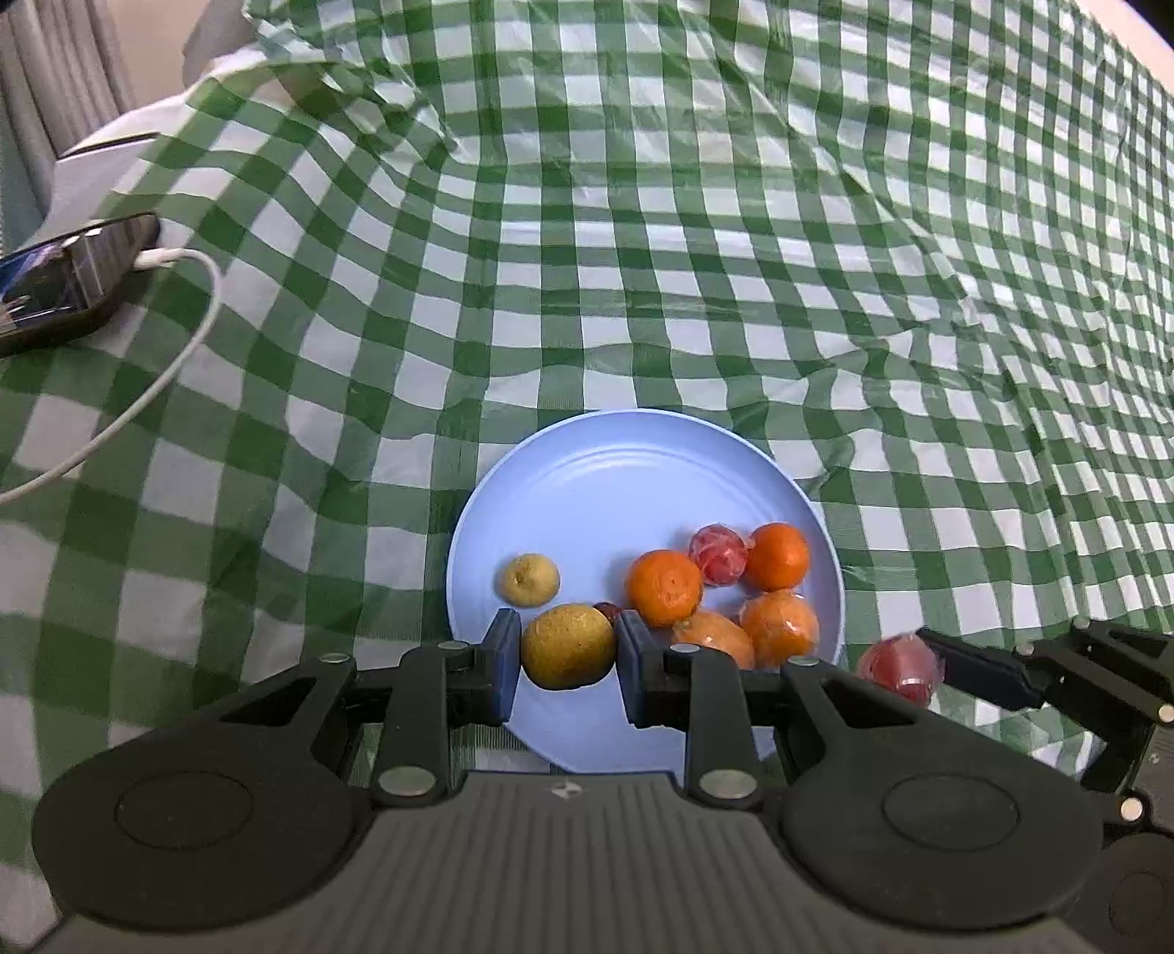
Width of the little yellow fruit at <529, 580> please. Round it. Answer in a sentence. The physical width of the little yellow fruit at <529, 580> comes out to 3 centimetres.
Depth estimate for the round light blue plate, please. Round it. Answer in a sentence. The depth of the round light blue plate is 30 centimetres.
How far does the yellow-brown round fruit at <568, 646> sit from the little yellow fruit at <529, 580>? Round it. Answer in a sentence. The 3D distance between the little yellow fruit at <529, 580> and the yellow-brown round fruit at <568, 646> comes to 13 centimetres.
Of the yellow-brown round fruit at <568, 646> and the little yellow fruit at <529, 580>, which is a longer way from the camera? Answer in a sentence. Of the yellow-brown round fruit at <568, 646> and the little yellow fruit at <529, 580>, the one with the larger depth is the little yellow fruit.
